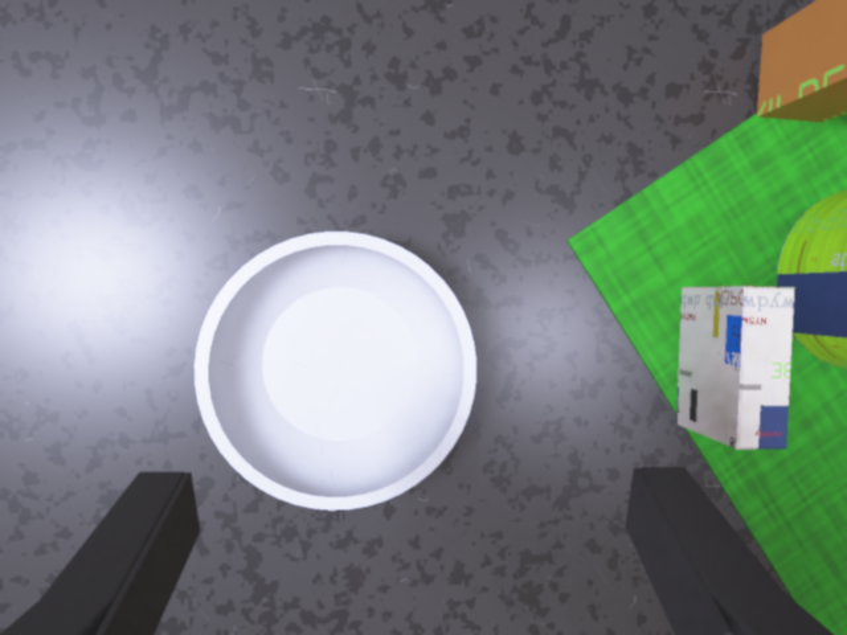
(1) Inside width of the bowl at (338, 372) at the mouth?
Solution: Approximately 9 cm
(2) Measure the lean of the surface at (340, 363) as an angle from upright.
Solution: Approximately 90°
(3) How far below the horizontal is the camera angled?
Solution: Approximately 84°
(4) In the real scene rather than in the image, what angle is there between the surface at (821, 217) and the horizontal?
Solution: Approximately 90°
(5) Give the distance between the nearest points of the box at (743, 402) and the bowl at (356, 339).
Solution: Approximately 9 cm
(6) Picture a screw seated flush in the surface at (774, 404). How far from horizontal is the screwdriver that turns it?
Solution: Approximately 90°
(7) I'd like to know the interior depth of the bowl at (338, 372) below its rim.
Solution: Approximately 2 cm
